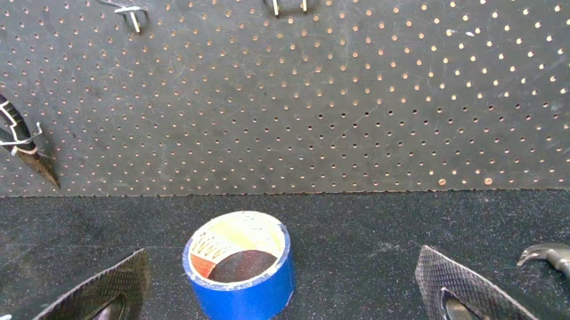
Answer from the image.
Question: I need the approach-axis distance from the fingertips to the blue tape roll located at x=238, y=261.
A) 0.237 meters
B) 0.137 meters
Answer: B

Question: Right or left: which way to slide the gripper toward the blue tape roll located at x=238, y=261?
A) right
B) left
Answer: B

